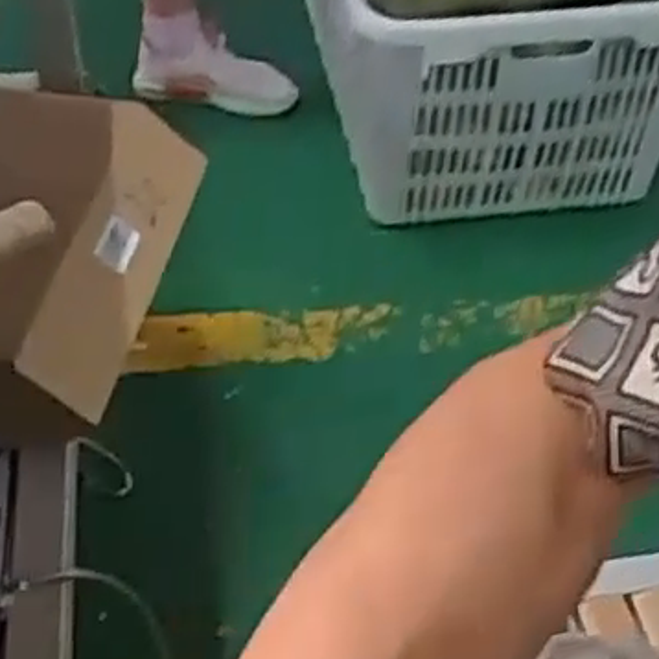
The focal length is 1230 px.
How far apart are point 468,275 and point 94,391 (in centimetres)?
75.3

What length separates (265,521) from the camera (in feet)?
4.44

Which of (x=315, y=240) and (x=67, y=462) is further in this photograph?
(x=315, y=240)

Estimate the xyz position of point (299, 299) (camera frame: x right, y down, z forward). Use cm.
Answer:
(-4.0, -3.9, 160.5)

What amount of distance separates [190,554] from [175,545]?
19 millimetres

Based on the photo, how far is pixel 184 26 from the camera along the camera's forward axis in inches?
68.82

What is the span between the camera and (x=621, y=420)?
351 mm

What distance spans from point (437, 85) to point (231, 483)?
50.4cm

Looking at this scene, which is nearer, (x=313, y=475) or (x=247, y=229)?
(x=313, y=475)

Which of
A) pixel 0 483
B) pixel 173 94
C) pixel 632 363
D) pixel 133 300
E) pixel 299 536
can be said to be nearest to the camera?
pixel 632 363

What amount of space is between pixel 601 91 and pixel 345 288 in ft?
1.33

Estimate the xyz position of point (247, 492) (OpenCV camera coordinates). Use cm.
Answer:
(-9.1, 18.1, 135.5)

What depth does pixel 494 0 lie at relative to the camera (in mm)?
1413

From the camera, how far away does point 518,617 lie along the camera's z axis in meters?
0.34

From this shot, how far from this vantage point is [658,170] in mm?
1559

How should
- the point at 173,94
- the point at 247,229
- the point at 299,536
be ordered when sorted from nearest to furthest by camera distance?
the point at 299,536, the point at 247,229, the point at 173,94

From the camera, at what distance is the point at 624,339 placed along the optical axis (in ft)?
1.16

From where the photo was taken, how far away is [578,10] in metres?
1.41

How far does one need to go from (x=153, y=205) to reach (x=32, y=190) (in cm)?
25.1

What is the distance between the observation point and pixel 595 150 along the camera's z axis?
1524mm

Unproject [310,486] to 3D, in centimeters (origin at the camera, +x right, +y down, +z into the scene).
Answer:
(-2.2, 17.8, 137.6)

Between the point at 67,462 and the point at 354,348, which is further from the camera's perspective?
the point at 354,348

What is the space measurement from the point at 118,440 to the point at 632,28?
73.0cm
